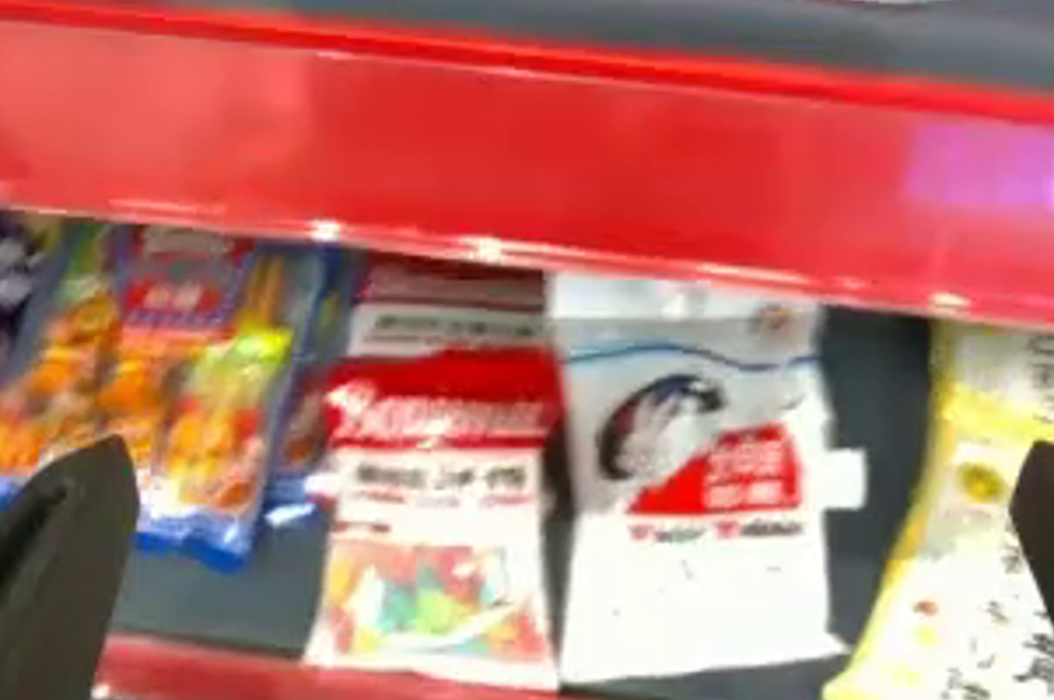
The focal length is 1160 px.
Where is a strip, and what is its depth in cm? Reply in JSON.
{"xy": [414, 117], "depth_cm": 19.6}
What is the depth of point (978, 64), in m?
0.194
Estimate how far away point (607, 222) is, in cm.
20.5
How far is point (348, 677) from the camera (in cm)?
59.3
